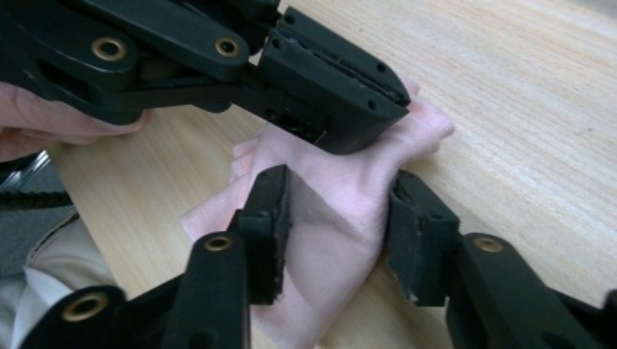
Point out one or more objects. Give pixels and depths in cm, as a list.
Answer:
- pink cloth [335, 211]: 8.2 cm

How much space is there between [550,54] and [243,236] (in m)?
0.122

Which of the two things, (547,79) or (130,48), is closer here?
(130,48)

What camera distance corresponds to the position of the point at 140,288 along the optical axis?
0.131 m

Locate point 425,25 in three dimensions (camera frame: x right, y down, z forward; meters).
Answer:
(0.048, -0.061, 0.129)

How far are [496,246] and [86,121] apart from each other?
103 millimetres

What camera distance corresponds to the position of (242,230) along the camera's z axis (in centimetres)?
6.7

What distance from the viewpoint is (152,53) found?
0.216ft

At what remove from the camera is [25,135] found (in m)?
0.113

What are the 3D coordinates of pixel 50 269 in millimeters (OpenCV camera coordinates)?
(-179, 67, 218)

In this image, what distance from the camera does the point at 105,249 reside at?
0.468 feet

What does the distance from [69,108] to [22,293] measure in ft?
0.774

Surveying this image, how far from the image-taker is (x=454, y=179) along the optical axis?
10.8cm

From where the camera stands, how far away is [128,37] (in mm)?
61

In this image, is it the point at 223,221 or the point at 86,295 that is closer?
the point at 86,295

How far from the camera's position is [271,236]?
0.067 metres

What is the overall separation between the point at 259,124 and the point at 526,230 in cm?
10.6

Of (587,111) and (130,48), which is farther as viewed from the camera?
(587,111)
